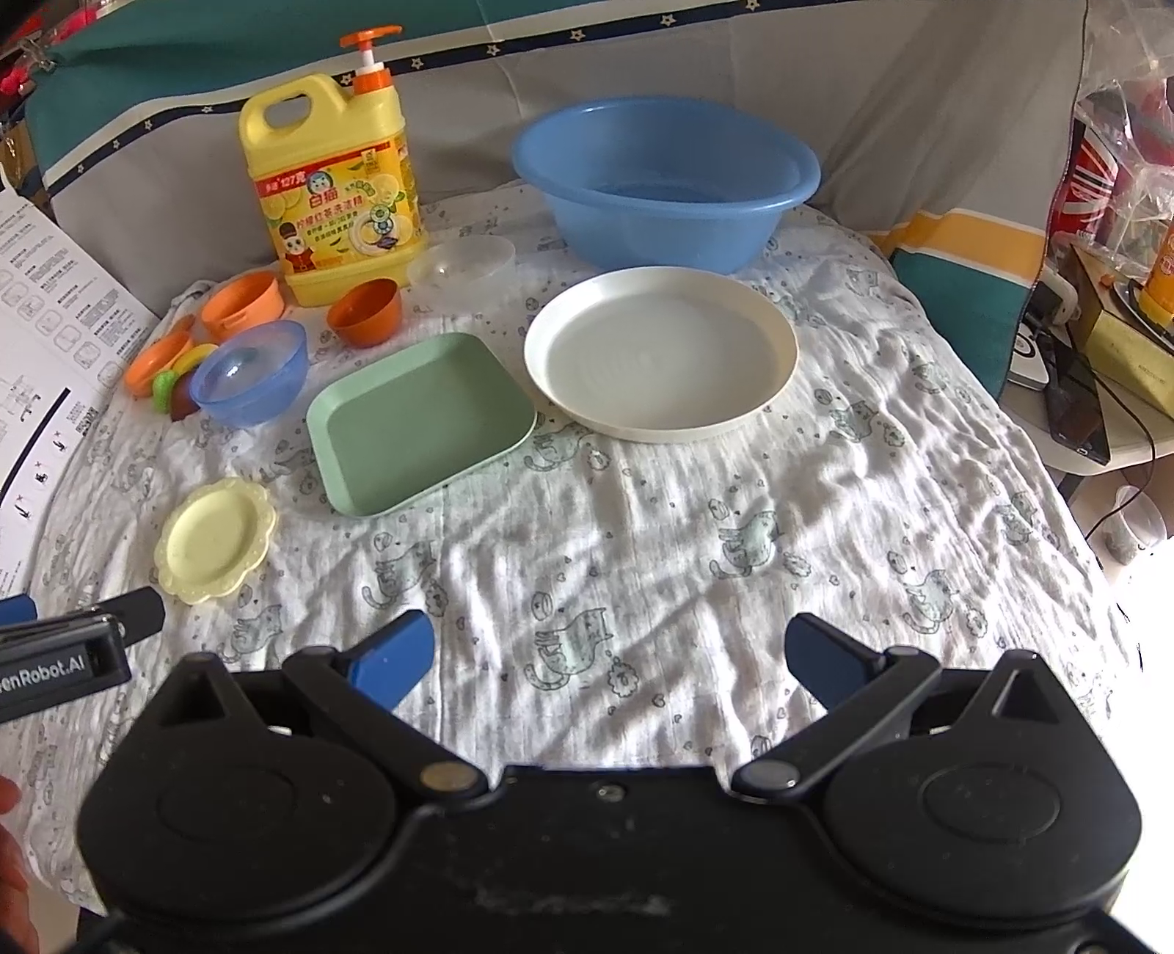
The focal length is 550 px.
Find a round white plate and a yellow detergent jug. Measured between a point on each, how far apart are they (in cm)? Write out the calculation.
Round white plate: pixel (661, 353), depth ≈ 38.1 cm
Yellow detergent jug: pixel (333, 199), depth ≈ 38.5 cm
Difference in the image plane ≈ 31.8 cm
Depth difference = 38.5 - 38.1 = 0.4 cm
Distance = √(difference in the image plane² + depth difference²) = √(31.8² + 0.4²) = 31.8 cm
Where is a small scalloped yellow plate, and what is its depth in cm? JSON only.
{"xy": [216, 540], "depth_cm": 29.2}
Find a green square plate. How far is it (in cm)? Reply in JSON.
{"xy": [421, 423], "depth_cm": 35.1}
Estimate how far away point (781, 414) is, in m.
0.34
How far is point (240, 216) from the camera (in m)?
0.51
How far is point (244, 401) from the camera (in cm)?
31.9
